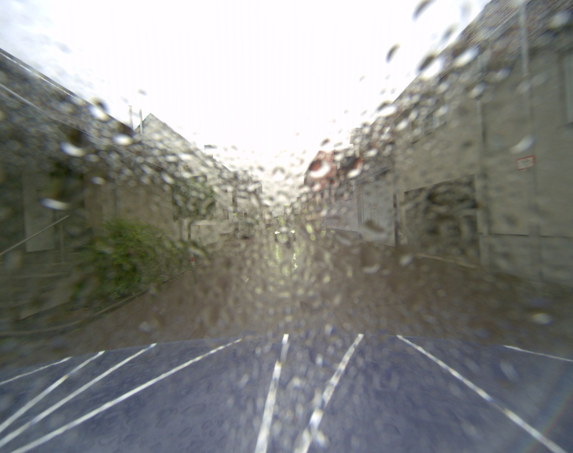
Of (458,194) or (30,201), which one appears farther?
(458,194)

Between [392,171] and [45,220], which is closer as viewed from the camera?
[45,220]

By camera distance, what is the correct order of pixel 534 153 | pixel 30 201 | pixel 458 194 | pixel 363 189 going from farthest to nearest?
1. pixel 363 189
2. pixel 458 194
3. pixel 30 201
4. pixel 534 153

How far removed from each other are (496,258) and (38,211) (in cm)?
1096

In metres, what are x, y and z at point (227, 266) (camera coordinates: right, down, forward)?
(-2.26, 1.53, 8.47)

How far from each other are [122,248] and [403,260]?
27.8ft

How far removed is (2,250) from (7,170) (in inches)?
91.9

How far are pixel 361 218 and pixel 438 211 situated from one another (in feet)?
17.7

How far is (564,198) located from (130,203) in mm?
9796

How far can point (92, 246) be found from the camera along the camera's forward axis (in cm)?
521

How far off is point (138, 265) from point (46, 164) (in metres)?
3.44

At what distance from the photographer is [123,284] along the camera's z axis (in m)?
4.81

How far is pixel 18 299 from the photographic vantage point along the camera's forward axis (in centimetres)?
404

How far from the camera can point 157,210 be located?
7979 millimetres

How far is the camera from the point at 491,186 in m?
4.93

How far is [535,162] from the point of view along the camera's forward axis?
3.81 metres

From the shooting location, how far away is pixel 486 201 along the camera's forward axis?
4.95 metres

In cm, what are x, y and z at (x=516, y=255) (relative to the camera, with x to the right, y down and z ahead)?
(473, 59, 454)

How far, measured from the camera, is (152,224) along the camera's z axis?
25.2ft

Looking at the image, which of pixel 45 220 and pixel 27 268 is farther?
pixel 45 220

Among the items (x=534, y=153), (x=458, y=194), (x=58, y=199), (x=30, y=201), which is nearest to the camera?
(x=534, y=153)

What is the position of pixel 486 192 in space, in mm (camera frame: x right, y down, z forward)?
(4485, -754, 4939)

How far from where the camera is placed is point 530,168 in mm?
3674
